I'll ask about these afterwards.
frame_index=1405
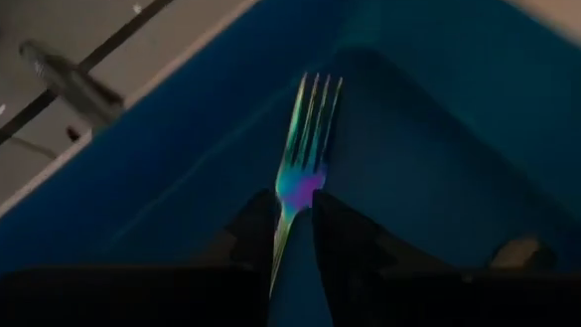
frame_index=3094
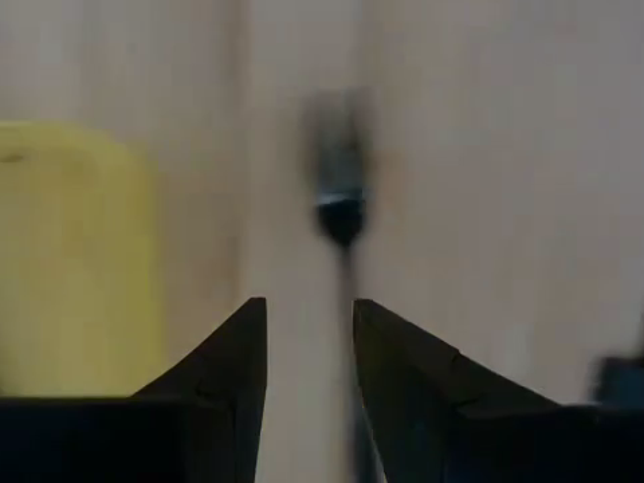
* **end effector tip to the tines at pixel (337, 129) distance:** 4.4 inches
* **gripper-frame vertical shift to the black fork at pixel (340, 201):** 0.2 inches up
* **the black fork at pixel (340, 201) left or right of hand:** Right
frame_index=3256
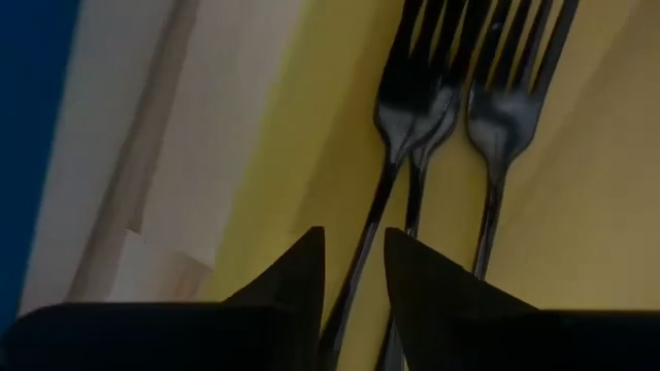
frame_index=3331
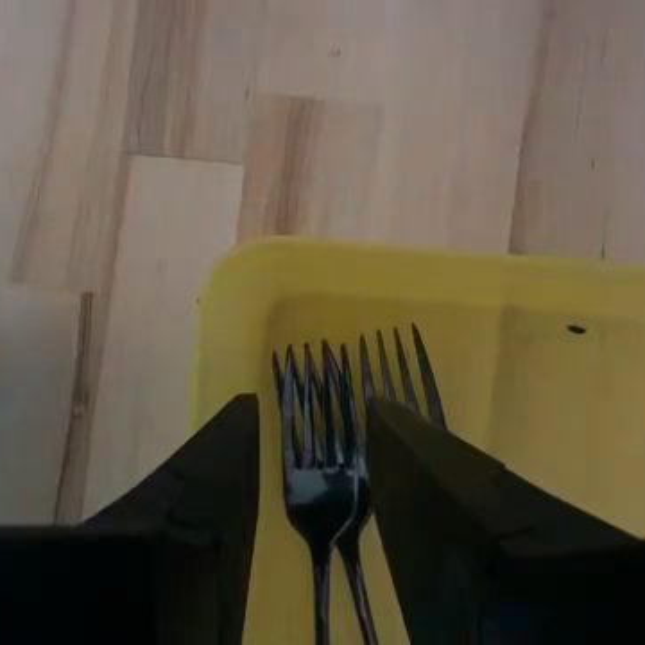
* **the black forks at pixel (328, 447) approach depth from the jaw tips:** 2.8 inches
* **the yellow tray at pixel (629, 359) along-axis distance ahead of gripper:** 3.2 inches
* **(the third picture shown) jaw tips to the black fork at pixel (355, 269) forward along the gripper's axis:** 0.9 inches
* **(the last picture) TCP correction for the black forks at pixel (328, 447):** 0.3 inches right, 1.8 inches down
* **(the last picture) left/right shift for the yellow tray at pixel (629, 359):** 4.3 inches right
